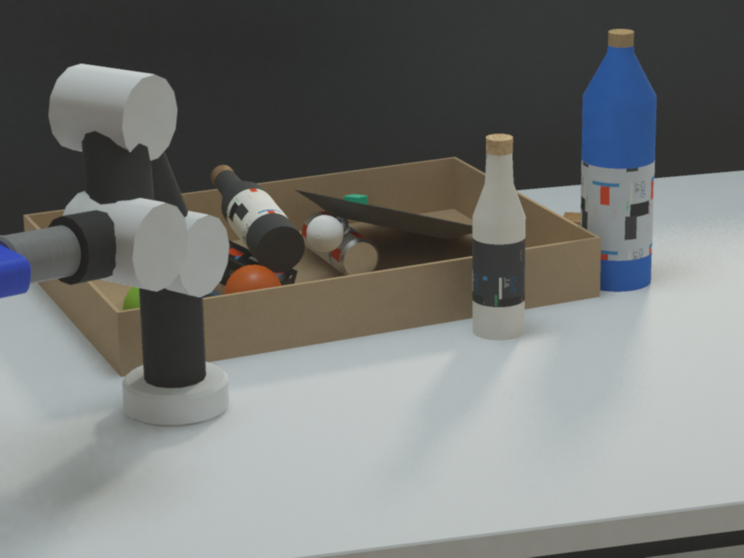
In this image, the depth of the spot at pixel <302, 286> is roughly 2.3 m.
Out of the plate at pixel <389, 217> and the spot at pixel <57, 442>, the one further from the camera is the plate at pixel <389, 217>.
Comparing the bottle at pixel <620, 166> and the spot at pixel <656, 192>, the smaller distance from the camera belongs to the bottle at pixel <620, 166>.
